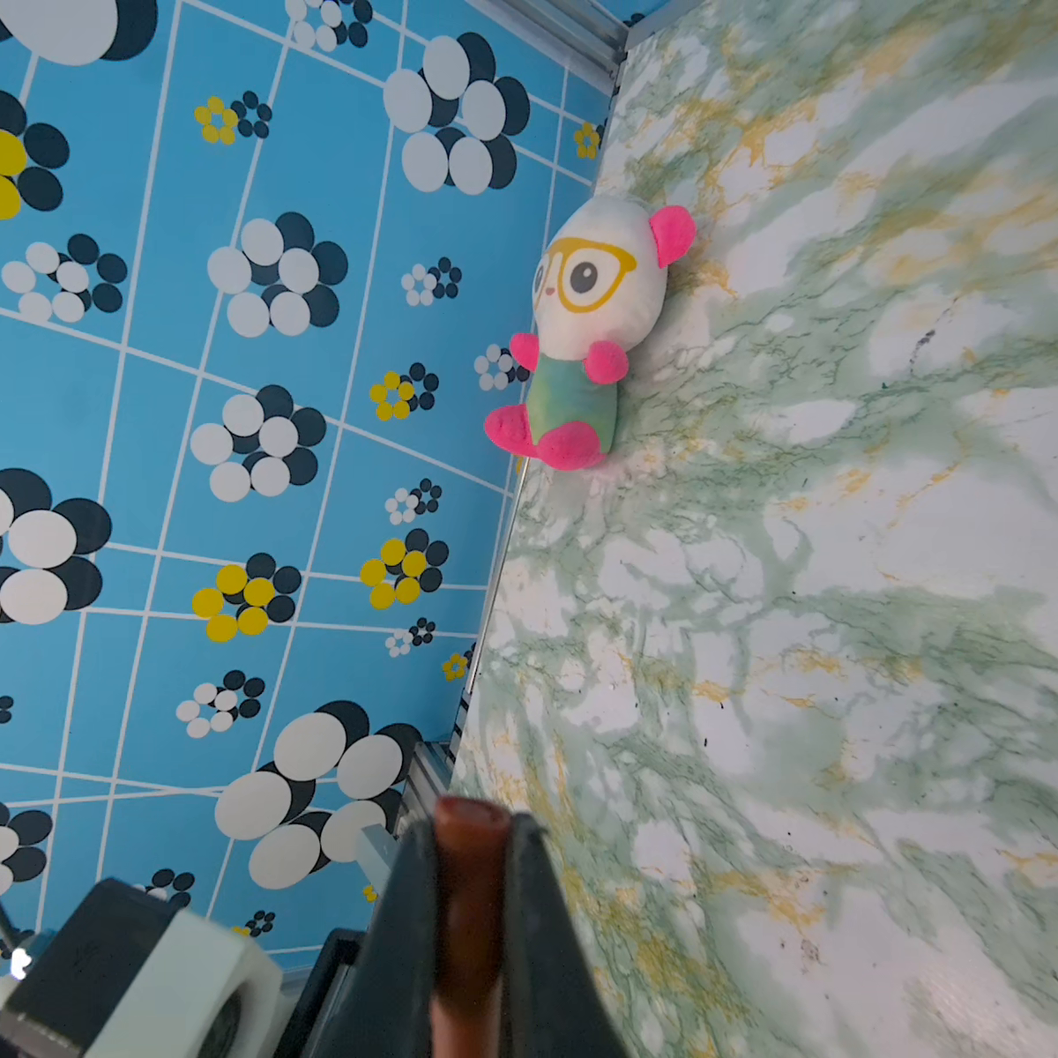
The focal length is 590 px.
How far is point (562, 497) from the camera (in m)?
0.525
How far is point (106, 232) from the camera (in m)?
0.459
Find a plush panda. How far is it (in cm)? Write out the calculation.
Pixel: (601, 277)
Edge pixels: (535, 305), (634, 345)
Size in pixels = √((634 - 535)² + (345 - 305)²) = 107 px
Physical size ≈ 8.0 cm
Depth = focal length · physical size / size in pixels = 590 · 8.0 / 107 = 44.1 cm
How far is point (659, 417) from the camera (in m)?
0.438
